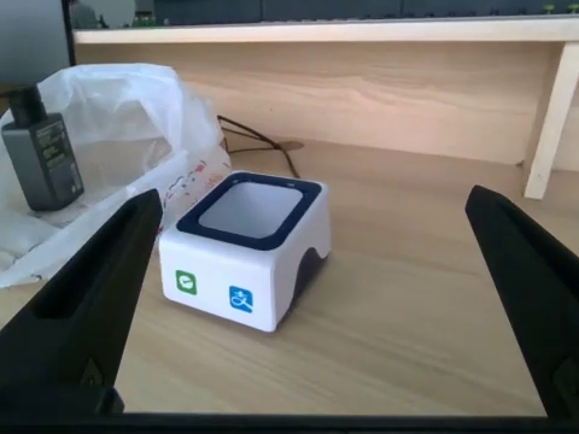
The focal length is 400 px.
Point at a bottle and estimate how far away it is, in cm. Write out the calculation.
Location: (36, 138)
Endpoints: (19, 89), (59, 208)
Size in the image = √((59 − 19)² + (208 − 89)²) = 126 px
Physical size ≈ 13.4 cm
Depth = focal length × physical size ÷ size in the image = 400 × 13.4 ÷ 126 = 42.5 cm
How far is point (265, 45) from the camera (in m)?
0.605
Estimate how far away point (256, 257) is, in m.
0.256
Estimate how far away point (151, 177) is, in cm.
38.6
